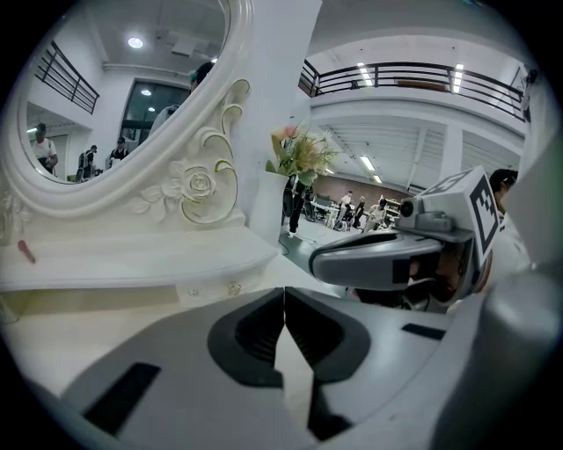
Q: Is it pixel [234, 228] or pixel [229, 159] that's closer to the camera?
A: pixel [229, 159]
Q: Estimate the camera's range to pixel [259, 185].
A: 0.320 m
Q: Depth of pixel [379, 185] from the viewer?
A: 3.627 m
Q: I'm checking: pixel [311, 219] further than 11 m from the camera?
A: no
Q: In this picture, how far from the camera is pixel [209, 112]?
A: 0.173 m
